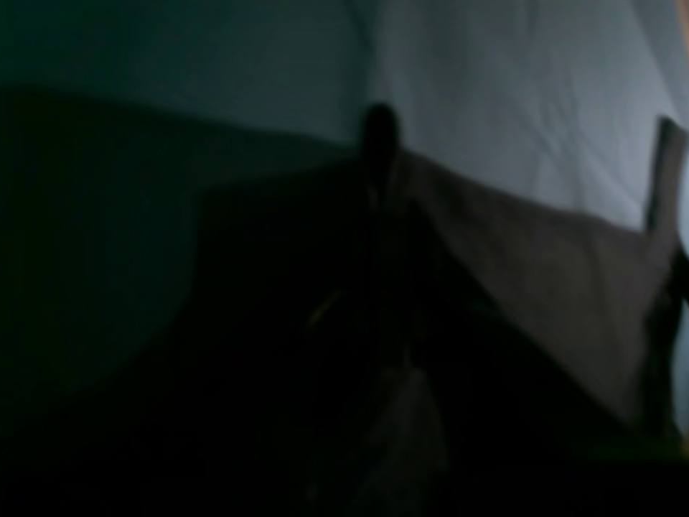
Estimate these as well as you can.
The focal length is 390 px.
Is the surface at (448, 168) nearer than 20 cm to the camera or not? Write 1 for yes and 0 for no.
1
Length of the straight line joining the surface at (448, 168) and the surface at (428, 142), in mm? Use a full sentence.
In the real scene, the surface at (448, 168) and the surface at (428, 142) are separated by 15 mm, point to point.
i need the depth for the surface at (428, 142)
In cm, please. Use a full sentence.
The surface at (428, 142) lies at roughly 14.7 cm from the camera.
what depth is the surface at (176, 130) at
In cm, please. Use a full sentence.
Looking through the camera, the surface at (176, 130) is about 9.2 cm away.
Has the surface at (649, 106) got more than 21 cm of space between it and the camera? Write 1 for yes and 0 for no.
1
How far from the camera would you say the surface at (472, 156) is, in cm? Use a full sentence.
The range from the camera to the surface at (472, 156) is 16.5 cm.
